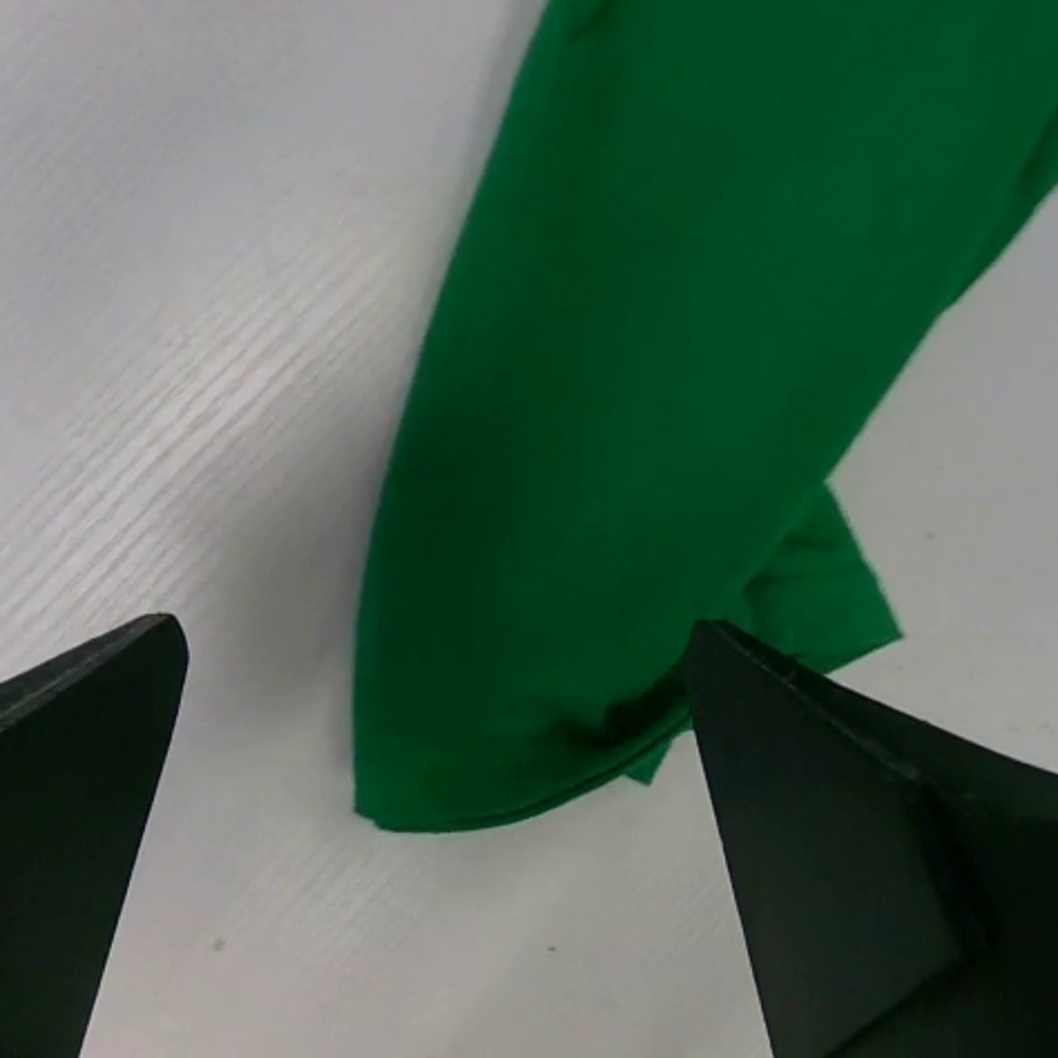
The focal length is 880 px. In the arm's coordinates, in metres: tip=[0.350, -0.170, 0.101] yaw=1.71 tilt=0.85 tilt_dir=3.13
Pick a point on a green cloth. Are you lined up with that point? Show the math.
Green cloth: at (746, 186)
Where the gripper would land if lowered straight down: (399, 590)
Gap right in the image ≈ 0.086 m
Gap up in the image ≈ 0.101 m
Image right, in the arm's axes = (cos(yaw), sin(yaw)) = (cos(1.71), sin(1.71)) = (-0.139, 0.990)
Image up, in the arm's axes = (-sin(yaw), cos(yaw)) = (-0.990, -0.139)
Move = gap right · image right + gap up · image up = 0.086 · (-0.139, 0.990) + 0.101 · (-0.990, -0.139) = (-0.112, 0.071) m
Goal = tip + move = (0.350, -0.170) + (-0.112, 0.071) = (0.238, -0.099) m
Distance to move = √((-0.112)² + 0.071²) = 0.133 m
Lined up (within 0.02 m)? 0.133 ≥ 0.02, so no
